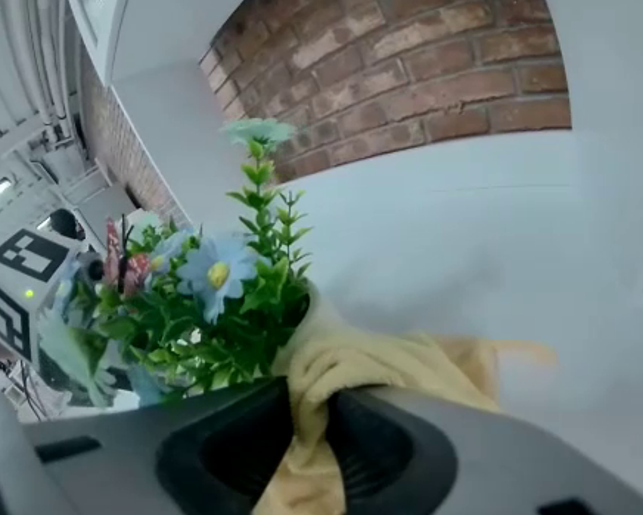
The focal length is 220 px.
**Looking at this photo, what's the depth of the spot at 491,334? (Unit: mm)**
~146 millimetres.

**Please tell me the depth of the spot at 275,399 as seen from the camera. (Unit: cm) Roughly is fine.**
~8 centimetres.

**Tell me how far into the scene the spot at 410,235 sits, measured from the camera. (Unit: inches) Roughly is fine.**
~10 inches.

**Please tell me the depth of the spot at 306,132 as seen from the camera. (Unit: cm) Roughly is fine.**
~53 centimetres.

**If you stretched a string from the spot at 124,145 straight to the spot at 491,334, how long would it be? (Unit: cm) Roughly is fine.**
~219 centimetres.

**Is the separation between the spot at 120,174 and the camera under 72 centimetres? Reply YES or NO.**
NO.

